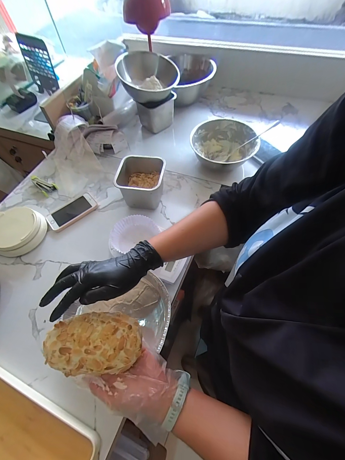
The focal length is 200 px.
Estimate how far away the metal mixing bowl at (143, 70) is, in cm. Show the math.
Edges: (116, 73), (179, 73)
Physical span across the line of sight ≈ 19.6 cm
Span in the image = 179 − 116 = 63 px
Distance = focal length × physical span ÷ span in the image = 200 × 19.6 ÷ 63 = 62.2 cm
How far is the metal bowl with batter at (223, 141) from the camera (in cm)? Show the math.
Edges: (190, 143), (260, 143)
Physical span across the line of sight ≈ 20.9 cm
Span in the image = 260 − 190 = 70 px
Distance = focal length × physical span ÷ span in the image = 200 × 20.9 ÷ 70 = 59.7 cm
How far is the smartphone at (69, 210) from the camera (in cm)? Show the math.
Edges: (49, 227), (94, 199)
Physical span across the line of sight ≈ 14.8 cm
Span in the image = √((94 − 49)² + (227 − 199)²) = 53 px
Distance = focal length × physical span ÷ span in the image = 200 × 14.8 ÷ 53 = 55.8 cm
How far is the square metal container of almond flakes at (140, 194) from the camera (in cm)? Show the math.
Edges: (139, 155), (139, 209)
Physical span across the line of sight ≈ 14.4 cm
Span in the image = 209 − 155 = 54 px
Distance = focal length × physical span ÷ span in the image = 200 × 14.4 ÷ 54 = 53.3 cm
